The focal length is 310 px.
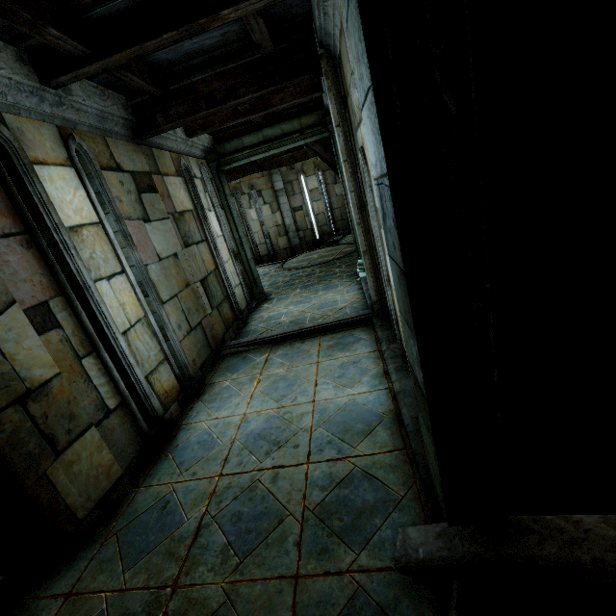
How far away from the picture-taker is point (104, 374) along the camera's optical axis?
3.31 metres

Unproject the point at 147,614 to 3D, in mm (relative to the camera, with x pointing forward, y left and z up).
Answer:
(2145, 1116, -2134)

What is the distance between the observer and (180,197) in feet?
19.1

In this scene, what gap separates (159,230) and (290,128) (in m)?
4.35

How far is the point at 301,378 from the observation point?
14.5ft

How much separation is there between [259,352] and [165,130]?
393 cm

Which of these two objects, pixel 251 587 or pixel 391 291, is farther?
pixel 391 291

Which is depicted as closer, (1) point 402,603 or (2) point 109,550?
(1) point 402,603

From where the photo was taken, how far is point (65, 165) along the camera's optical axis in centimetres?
344

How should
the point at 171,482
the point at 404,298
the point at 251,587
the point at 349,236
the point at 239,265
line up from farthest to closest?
the point at 349,236, the point at 239,265, the point at 171,482, the point at 251,587, the point at 404,298

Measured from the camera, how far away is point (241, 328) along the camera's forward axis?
23.4 feet

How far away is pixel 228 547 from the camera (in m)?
2.43

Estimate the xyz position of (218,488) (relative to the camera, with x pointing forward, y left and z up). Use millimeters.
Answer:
(3000, 877, -1758)

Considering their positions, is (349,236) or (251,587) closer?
(251,587)

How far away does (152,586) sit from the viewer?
231cm

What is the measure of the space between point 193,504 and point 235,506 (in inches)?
17.8

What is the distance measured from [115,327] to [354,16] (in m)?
3.63

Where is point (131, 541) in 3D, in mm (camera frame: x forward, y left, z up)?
(2717, 1558, -2059)

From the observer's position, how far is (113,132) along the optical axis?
14.1 feet

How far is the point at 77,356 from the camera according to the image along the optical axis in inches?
120

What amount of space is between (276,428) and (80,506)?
1.93 m

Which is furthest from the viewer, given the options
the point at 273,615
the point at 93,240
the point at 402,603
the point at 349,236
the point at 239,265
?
the point at 349,236

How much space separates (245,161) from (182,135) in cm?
200
